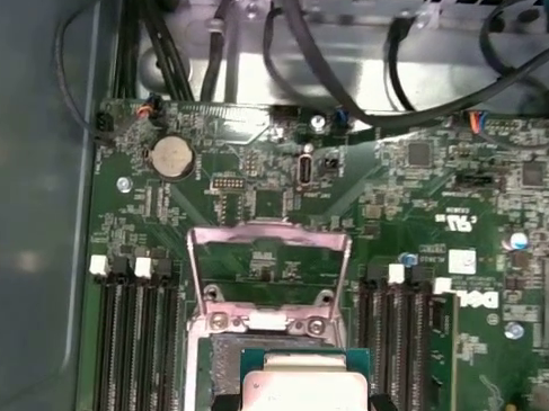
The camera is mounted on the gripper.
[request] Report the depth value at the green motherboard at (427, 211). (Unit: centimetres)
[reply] 22.2 centimetres.
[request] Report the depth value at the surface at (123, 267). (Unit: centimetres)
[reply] 20.3 centimetres.
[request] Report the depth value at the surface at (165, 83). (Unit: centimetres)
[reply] 24.2 centimetres.
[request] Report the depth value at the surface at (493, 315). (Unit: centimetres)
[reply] 21.5 centimetres.
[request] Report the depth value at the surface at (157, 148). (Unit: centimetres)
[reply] 22.0 centimetres.
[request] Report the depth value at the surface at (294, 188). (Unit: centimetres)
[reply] 22.3 centimetres.
